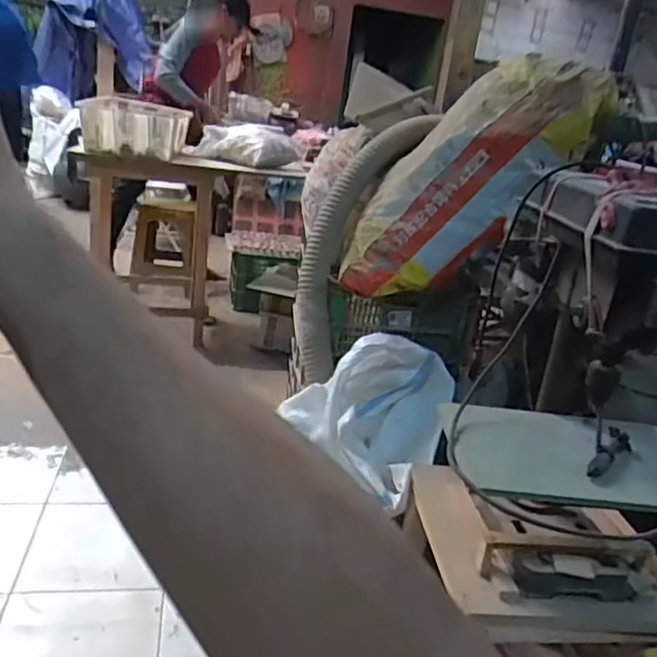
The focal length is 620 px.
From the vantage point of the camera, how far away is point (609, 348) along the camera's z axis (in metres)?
0.81

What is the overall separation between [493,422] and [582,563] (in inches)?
9.33

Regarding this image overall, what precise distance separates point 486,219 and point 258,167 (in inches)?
51.69

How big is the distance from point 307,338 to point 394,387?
24.8cm

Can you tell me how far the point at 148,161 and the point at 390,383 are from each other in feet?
5.03

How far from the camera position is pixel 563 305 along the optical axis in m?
0.96

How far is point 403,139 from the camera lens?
156.9cm

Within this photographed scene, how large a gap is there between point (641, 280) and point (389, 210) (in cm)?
76.3

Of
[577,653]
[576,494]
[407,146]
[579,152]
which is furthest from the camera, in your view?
[407,146]

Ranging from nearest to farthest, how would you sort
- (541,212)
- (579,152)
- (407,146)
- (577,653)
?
(541,212), (577,653), (579,152), (407,146)

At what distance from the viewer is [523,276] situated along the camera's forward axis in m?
1.06

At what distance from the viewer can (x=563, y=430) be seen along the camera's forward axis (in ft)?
3.20

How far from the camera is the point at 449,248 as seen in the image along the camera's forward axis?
144.2 cm

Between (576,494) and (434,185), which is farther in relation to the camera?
(434,185)

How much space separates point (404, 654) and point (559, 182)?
886mm

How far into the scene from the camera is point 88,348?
0.24m

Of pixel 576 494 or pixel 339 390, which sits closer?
pixel 576 494

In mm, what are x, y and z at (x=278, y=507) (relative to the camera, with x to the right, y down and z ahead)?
(-17, 60, 207)

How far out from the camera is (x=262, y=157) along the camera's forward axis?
2.50 meters

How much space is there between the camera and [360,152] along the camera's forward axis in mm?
1574

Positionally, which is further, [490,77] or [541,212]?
[490,77]

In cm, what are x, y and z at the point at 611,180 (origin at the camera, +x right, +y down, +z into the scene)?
(38.5, -20.2, 84.7)

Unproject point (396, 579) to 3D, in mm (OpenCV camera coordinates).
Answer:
(23, 83, 206)
